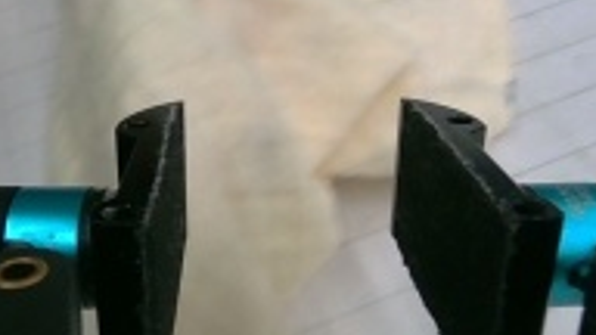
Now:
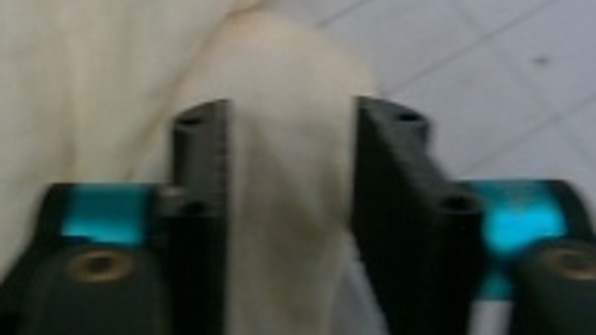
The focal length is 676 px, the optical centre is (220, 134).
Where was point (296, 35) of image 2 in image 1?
hidden
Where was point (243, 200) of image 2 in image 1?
hidden
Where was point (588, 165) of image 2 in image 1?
out of view
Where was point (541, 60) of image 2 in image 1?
out of view
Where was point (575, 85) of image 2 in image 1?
out of view
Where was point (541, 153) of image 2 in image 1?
out of view
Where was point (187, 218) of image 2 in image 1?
on the gripper
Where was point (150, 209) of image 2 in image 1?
on the gripper
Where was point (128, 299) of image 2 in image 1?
on the gripper
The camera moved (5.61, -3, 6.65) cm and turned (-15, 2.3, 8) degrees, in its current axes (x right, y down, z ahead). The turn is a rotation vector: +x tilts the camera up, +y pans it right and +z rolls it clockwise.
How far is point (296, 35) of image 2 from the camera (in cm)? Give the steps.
Match in image 1: hidden, so can't triangulate
Depth by eye ≈ 11.9 cm
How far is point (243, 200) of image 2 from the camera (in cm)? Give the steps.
Match in image 1: hidden, so can't triangulate
Depth by eye ≈ 10.4 cm
